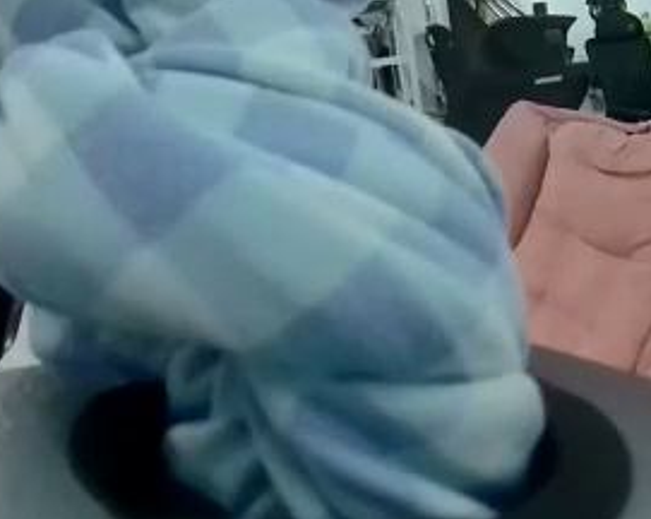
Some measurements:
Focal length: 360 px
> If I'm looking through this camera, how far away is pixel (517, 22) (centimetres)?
68.6 cm.
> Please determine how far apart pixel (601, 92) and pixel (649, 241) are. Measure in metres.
1.969 m.
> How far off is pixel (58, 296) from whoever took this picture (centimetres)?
5.7 cm.
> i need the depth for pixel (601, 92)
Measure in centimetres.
171.9 cm.
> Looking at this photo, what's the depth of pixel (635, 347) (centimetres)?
47.5 cm.
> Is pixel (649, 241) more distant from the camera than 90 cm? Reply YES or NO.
NO.
